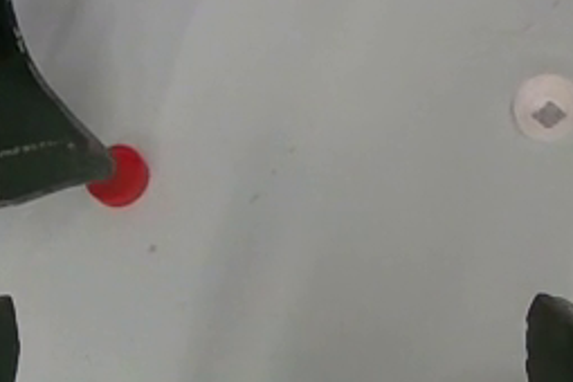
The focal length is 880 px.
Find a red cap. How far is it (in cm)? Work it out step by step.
Position in the image: (126, 183)
Opposite edges: (105, 205), (138, 154)
Apparent span = sqrt((138 - 105)**2 + (205 - 154)**2) = 61 px
True span ~ 3.1 cm
Depth = focal length * true span / apparent span = 880 * 3.1 / 61 = 44.7 cm
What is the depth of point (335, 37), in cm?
46.4
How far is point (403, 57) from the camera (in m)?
0.446
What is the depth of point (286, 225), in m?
0.427
